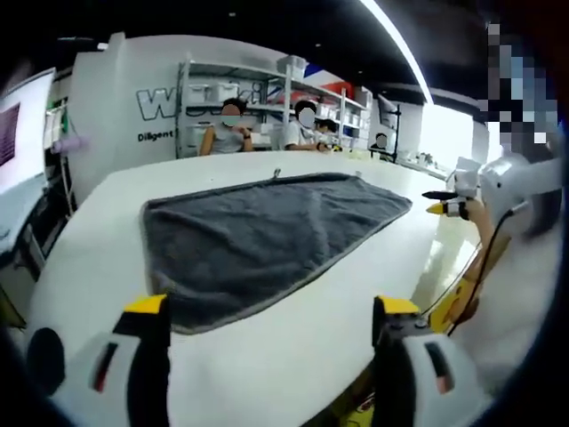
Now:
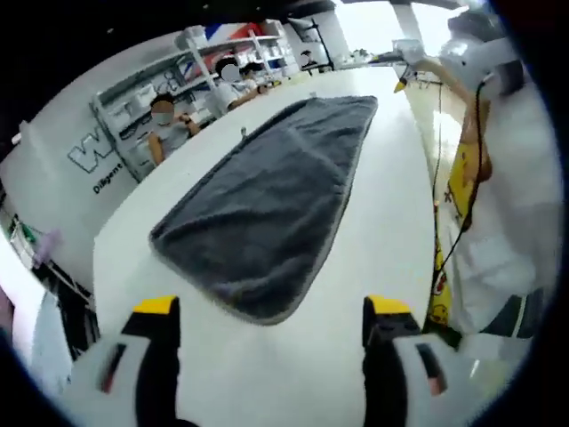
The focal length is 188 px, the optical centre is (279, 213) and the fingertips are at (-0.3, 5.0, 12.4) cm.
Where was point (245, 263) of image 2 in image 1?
[191, 274]
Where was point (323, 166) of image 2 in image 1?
[315, 239]
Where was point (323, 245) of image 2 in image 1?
[261, 301]
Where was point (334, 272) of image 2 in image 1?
[261, 326]
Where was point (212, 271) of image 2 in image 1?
[164, 261]
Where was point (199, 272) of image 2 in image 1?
[156, 255]
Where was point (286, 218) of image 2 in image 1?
[249, 262]
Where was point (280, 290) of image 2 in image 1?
[198, 310]
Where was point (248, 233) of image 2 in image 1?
[211, 253]
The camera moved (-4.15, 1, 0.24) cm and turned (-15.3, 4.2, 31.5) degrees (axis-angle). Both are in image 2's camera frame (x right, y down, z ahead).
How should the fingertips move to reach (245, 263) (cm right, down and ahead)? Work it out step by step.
Match in image 1: (191, 274)
Lens distortion: too large to triangulate
Depth ≈ 20.6 cm
Right of the camera ≈ -3.8 cm
Down from the camera ≈ 5.7 cm
Offset = (right, down, depth) − fingertips = (-3.8, 5.7, 20.6) − (-0.3, 5.0, 12.4) = (-3.5, 0.7, 8.2) cm
If I closed now, would that point be between the fingertips? no
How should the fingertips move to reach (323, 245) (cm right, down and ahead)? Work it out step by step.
Match in image 1: (261, 301)
Lens distortion: small
With the camera's turn undone = (261, 301) rotated by (15.3, -4.2, -31.5) degrees = (282, 248)
Shift in x = 282 − 323 = -41 px
Pixels from centre = 282 − 279 = 3 px
Depth = (focal length × move right − pixels from centre × move ahead) ÷ shift = (188 × (-4.15) − 3 × 0.24) ÷ (-41) = (-780.2 − 0.72) ÷ (-41) = -780.92 ÷ (-41) = 19.0 cm
Right of the camera ≈ 4.6 cm
Down from the camera ≈ 3.2 cm
Offset = (right, down, depth) − fingertips = (4.6, 3.2, 19.0) − (-0.3, 5.0, 12.4) = (4.9, -1.8, 6.6) cm
If I closed now, would that point be between the fingertips? no
